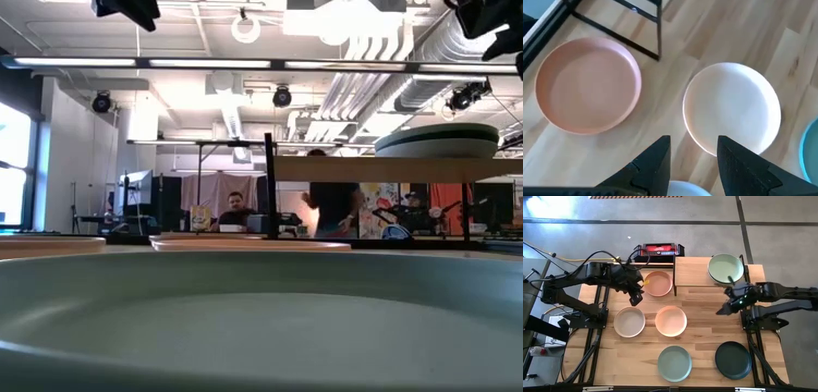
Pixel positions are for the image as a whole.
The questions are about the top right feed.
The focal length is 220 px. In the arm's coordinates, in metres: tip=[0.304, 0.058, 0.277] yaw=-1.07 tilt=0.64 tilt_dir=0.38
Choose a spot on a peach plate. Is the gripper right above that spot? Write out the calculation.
Peach plate: pixel (730, 116)
Going straight down, the gripper lands at: (670, 164)
Error right in the picture ≈ 0.117 m
Error up in the picture ≈ 0.090 m
Picture right, in the arm's axes = (cos(yaw), sin(yaw)) = (cos(-1.07), sin(-1.07)) = (0.480, -0.877)
Picture up, in the arm's axes = (-sin(yaw), cos(yaw)) = (0.877, 0.480)
Move = error right × picture right + error up × picture up = 0.117 × (0.480, -0.877) + 0.090 × (0.877, 0.480) = (0.135, -0.059) m
Target = tip + move = (0.304, 0.058) + (0.135, -0.059) = (0.439, -0.001) m
Distance to move = √(0.135² + (-0.059)²) = 0.147 m
Lined up (within 0.02 m)? 0.147 ≥ 0.02, so no
